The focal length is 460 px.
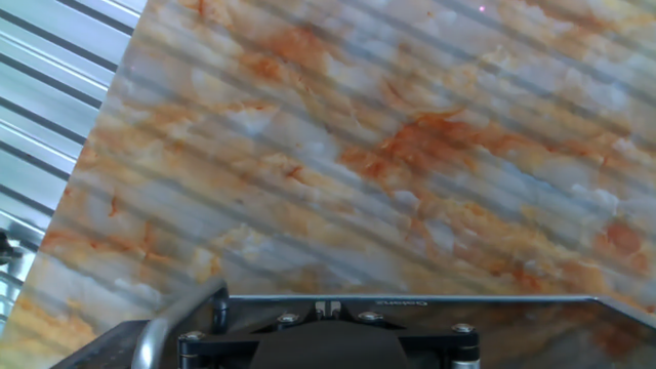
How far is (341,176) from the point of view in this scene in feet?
1.530

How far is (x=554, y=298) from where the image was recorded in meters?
0.462

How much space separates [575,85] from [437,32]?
0.482ft

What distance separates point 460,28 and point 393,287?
0.267m

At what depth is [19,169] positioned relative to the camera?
1.545ft

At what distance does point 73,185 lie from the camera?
1.540 ft

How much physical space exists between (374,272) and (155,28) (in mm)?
329

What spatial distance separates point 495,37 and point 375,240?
0.767ft

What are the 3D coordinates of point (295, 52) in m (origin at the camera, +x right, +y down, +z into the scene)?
(-0.036, -0.138, 0.463)

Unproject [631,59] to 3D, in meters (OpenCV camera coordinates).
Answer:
(0.297, -0.130, 0.459)

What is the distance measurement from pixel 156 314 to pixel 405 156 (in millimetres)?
299

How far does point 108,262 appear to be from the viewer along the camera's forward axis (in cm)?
47.1

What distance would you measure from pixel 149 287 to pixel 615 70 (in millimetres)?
515

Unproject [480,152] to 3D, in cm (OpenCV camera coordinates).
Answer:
(14.8, -3.9, 46.4)

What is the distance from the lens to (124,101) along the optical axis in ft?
1.530

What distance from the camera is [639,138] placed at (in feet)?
1.514

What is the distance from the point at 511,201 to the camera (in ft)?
1.524

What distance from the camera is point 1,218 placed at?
472mm
